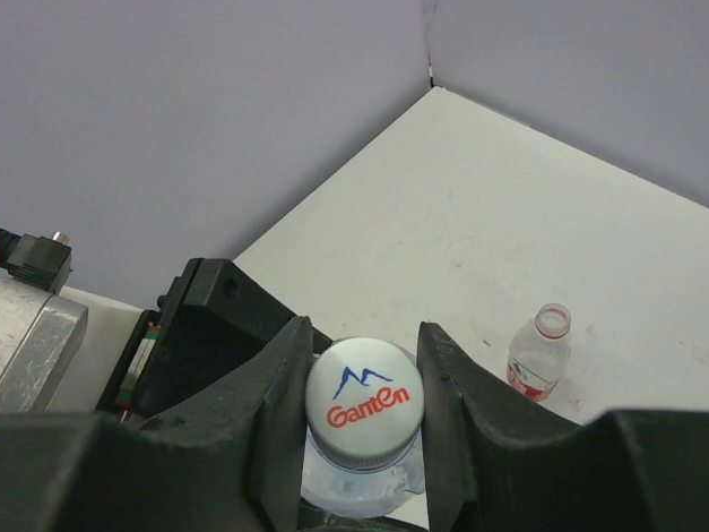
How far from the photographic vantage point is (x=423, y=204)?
0.772 meters

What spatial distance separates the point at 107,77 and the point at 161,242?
236 mm

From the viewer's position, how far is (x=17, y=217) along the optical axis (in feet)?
1.813

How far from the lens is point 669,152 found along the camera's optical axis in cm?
65.0

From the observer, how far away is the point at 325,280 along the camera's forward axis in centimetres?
73.5

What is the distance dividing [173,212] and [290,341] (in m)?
0.619

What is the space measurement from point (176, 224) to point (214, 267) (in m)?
0.548

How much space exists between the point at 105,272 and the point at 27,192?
15.0 cm

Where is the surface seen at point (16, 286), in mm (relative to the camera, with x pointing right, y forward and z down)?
(-90, 133, 6)

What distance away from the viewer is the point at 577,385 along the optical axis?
0.571 metres

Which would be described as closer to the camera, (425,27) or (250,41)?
(250,41)

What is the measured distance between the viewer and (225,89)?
64.2cm

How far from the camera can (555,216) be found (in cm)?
70.5

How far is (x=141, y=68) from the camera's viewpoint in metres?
0.556

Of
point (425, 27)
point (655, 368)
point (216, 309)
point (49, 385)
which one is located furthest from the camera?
point (425, 27)

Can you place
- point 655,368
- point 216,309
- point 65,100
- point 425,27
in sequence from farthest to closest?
point 425,27, point 655,368, point 65,100, point 216,309

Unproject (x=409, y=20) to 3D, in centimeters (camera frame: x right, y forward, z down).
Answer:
(9.2, 79.9, -40.2)

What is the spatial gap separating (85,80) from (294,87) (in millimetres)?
282

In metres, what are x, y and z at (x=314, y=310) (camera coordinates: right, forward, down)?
(-0.056, 0.710, 0.064)

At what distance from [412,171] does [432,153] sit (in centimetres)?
5.0

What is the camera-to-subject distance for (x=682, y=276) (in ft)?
2.010

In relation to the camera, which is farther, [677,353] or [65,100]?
[677,353]

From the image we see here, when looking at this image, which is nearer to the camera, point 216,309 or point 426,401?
point 426,401
